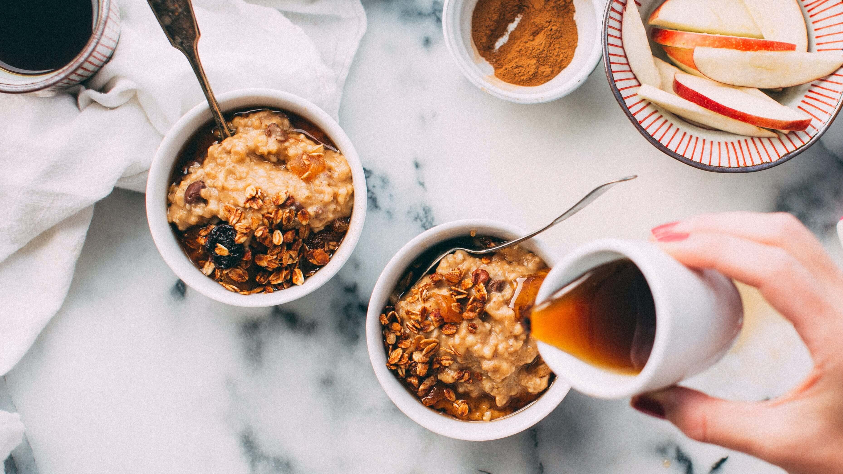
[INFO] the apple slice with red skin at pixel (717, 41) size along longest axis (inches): 2.8
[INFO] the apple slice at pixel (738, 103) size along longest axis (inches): 2.7
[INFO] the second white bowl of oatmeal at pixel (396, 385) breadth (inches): 4.0
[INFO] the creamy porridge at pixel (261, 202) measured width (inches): 3.4
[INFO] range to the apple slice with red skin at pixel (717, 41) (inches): 15.8
